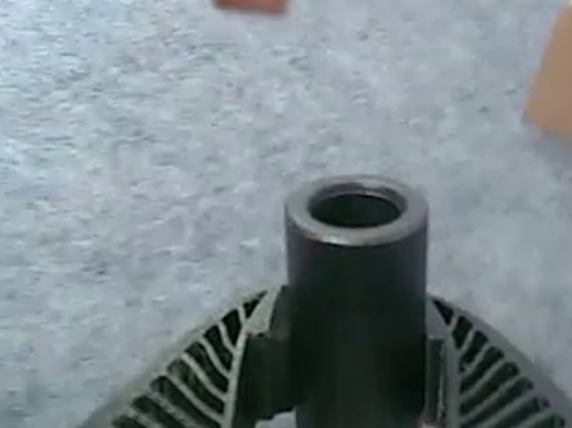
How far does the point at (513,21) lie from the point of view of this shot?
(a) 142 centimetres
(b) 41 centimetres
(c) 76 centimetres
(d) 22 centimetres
(b)
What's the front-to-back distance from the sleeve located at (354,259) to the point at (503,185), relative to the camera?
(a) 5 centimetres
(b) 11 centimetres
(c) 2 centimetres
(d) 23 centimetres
(d)
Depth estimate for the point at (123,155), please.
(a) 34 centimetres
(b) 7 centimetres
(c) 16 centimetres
(a)
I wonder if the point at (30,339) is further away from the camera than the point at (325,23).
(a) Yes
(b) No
(b)
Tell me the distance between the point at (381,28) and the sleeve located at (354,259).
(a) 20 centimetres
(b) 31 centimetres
(b)
